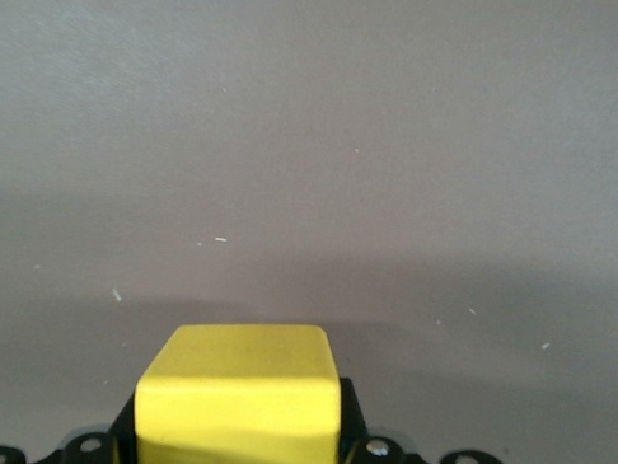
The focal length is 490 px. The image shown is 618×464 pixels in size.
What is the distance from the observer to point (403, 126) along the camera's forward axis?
0.676 feet

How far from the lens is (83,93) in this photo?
0.201 metres

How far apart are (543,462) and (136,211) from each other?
214 mm

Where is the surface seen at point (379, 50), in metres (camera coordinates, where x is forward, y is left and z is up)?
(0.201, -0.029, 0.074)

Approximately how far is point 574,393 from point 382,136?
0.467 feet

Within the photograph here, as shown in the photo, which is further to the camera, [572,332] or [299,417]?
[572,332]

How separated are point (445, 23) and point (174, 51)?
0.365 ft

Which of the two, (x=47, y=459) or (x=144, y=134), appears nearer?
(x=47, y=459)

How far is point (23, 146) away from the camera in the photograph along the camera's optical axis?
0.670ft

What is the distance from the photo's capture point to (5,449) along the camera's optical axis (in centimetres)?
10.9

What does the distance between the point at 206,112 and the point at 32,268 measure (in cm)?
10.4

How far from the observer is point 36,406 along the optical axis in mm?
221

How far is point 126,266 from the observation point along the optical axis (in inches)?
8.36

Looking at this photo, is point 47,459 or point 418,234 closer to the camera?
point 47,459

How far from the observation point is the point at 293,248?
21.2 centimetres

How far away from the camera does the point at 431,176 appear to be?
0.209 metres

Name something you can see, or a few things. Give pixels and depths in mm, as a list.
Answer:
- block (235,408): 120 mm

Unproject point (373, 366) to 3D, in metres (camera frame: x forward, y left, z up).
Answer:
(0.220, -0.028, -0.060)
